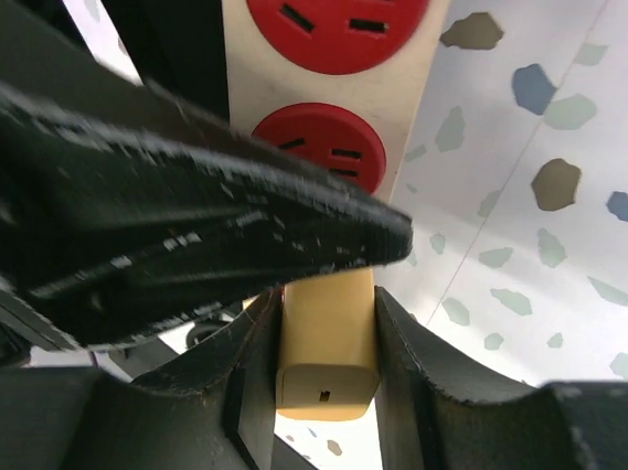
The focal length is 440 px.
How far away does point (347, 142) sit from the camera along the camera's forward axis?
0.329 feet

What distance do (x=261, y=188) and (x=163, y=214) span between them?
0.063ft

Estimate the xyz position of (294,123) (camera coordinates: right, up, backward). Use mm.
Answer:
(-4, 25, -99)

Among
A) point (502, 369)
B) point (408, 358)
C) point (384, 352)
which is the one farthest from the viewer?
point (502, 369)

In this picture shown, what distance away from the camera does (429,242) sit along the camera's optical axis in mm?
182

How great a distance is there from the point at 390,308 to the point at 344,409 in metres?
0.033

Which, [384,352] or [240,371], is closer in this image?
[240,371]

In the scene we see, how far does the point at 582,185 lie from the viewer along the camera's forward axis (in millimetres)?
136

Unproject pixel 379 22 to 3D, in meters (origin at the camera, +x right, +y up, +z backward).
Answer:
(0.013, 0.042, -0.087)

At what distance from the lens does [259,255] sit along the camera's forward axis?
94mm

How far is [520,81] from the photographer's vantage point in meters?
0.133

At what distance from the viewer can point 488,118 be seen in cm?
14.4

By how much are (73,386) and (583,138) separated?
146 millimetres

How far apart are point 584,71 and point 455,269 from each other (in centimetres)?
8.7

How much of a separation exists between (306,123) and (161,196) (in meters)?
0.036

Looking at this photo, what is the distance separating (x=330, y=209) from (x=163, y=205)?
32 mm

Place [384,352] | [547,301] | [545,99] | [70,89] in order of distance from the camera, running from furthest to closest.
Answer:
[547,301]
[545,99]
[384,352]
[70,89]

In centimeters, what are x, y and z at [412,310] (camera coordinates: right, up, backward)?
(4.7, -3.6, -20.7)

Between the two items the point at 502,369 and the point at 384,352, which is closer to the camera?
the point at 384,352

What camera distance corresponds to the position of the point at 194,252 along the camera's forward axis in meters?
0.091

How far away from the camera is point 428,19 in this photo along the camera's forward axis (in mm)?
86

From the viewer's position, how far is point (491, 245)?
0.166m
